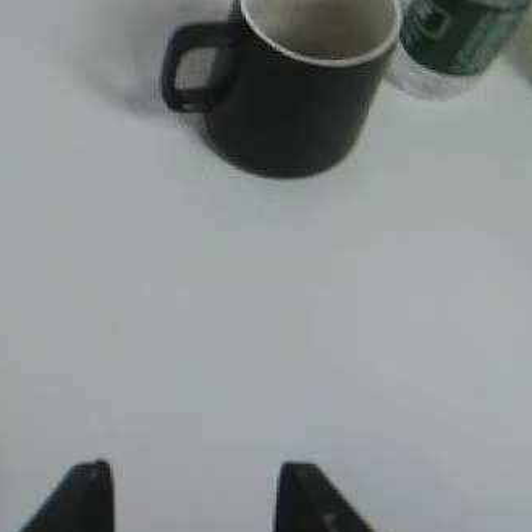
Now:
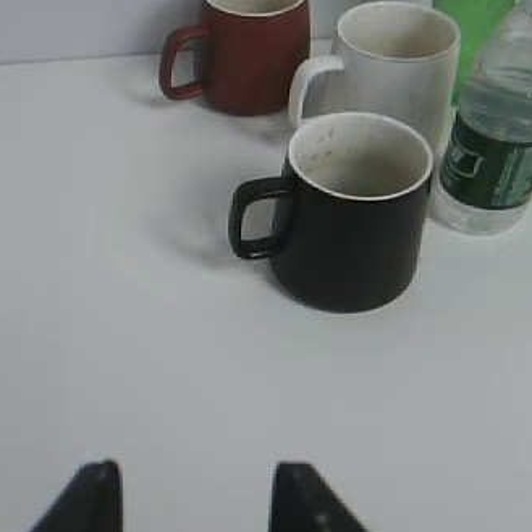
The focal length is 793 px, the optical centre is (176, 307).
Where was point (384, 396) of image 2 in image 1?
[313, 281]
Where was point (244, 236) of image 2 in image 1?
[178, 86]
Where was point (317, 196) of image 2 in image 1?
[268, 52]
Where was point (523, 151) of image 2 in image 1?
[496, 16]
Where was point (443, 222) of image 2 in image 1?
[396, 82]
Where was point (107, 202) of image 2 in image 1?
[22, 22]
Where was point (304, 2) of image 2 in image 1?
out of view
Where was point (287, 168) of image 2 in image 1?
[235, 12]
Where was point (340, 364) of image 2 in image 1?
[271, 242]
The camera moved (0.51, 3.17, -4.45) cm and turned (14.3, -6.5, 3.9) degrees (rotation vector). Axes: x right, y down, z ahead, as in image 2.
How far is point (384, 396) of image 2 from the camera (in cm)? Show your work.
Match in image 1: (313, 281)
Lens distortion: small
With the camera's turn undone = (313, 281) rotated by (-14.3, 6.5, -3.9) degrees = (417, 471)
Parallax in y = 471 − 396 = 75 px
Pixels from centre = 471 − 307 = 164 px
Depth = (focal length × move down − pixels from centre × move ahead) / parallax = (793 × 3.17 − 164 × (-4.45)) / 75 = (2513.81 − (-729.8)) / 75 = 3243.61 / 75 = 43.2 cm
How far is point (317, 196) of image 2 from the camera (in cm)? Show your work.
Match in image 1: (268, 52)
Lens distortion: small
With the camera's turn undone = (268, 52) rotated by (-14.3, 6.5, -3.9) degrees = (344, 247)
Parallax in y = 247 − 196 = 51 px
Pixels from centre = 247 − 307 = -60 px
Depth = (focal length × move down − pixels from centre × move ahead) / parallax = (793 × 3.17 − (-60) × (-4.45)) / 51 = (2513.81 − 267) / 51 = 2246.81 / 51 = 44.1 cm
